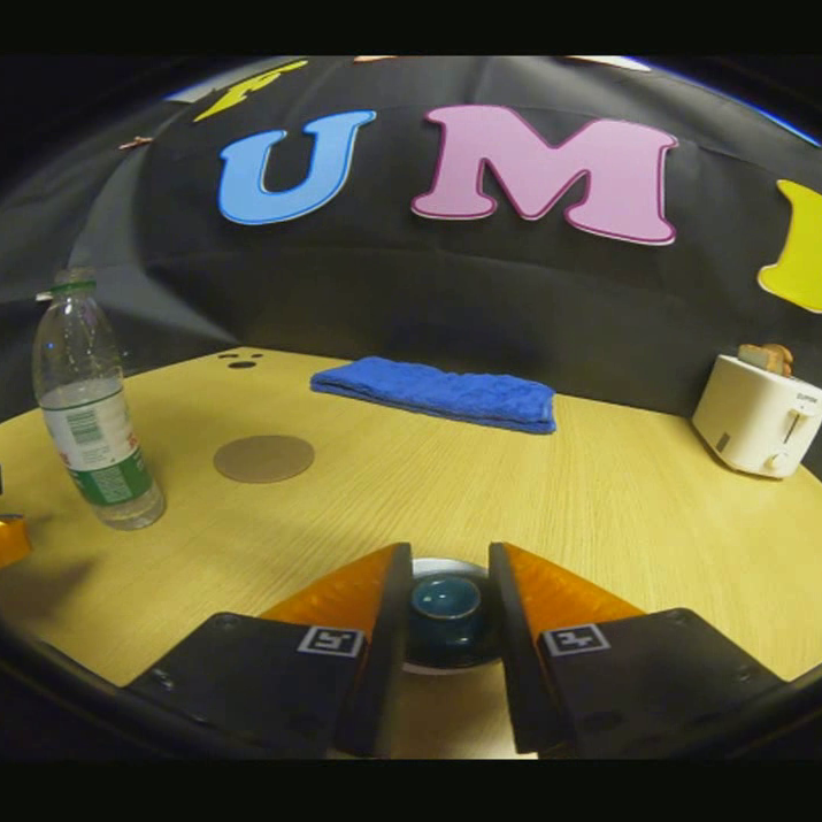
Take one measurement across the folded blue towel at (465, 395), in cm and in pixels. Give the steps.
Real span ≈ 37.6 cm
Opposite edges: (320, 371), (553, 410)
Apparent span = √((553 − 320)² + (410 − 371)²) = 236 px
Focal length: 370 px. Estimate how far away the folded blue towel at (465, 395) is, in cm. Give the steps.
Distance from the camera = focal length × real span ÷ apparent span = 370 × 37.6 ÷ 236 = 58.9 cm
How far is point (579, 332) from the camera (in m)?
0.575
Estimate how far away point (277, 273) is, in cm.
64.2
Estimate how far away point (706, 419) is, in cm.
53.5
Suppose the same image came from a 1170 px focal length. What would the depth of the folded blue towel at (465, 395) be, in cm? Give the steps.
Distance from the camera = focal length × real span ÷ apparent span = 1170 × 37.6 ÷ 236 = 186.4 cm
